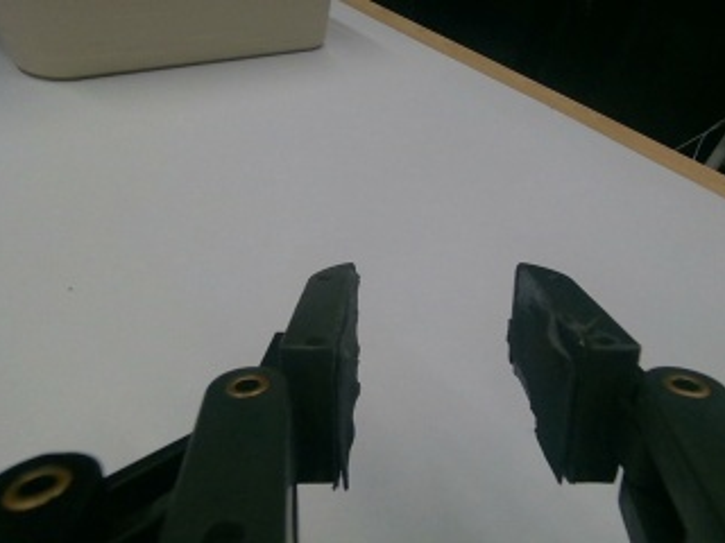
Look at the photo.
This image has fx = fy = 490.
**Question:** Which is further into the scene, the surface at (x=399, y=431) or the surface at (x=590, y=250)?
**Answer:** The surface at (x=590, y=250).

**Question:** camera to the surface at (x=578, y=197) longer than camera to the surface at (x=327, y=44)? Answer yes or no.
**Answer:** No.

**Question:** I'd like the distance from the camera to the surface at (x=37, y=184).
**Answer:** Roughly 26.0 cm.

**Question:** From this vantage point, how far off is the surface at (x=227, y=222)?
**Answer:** Roughly 25.8 cm.

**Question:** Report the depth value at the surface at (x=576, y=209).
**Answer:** Roughly 31.2 cm.

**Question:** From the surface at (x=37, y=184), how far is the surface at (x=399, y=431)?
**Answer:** Roughly 22.1 cm.

